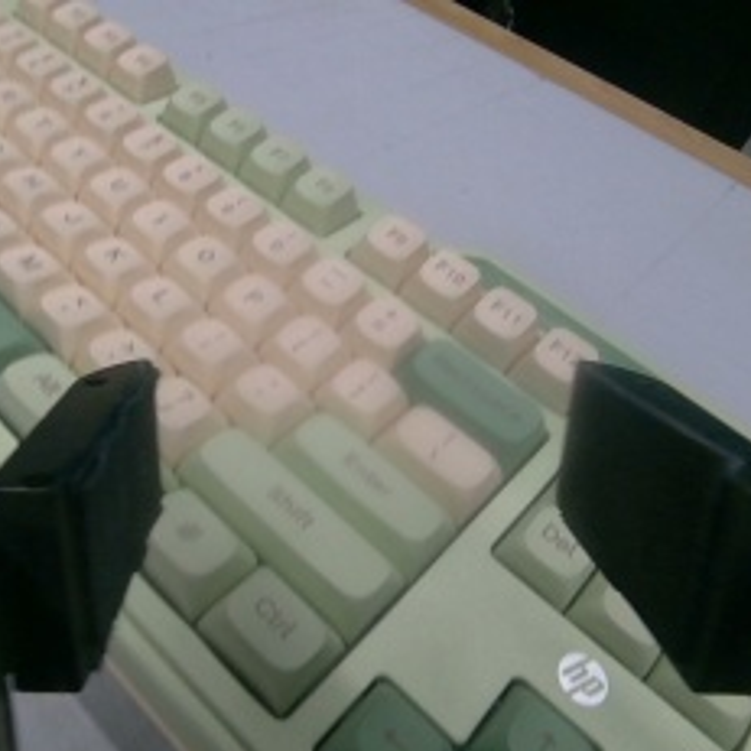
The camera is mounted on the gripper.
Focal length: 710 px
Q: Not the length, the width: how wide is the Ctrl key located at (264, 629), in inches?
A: 0.8 in
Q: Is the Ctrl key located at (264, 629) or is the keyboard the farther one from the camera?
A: the keyboard
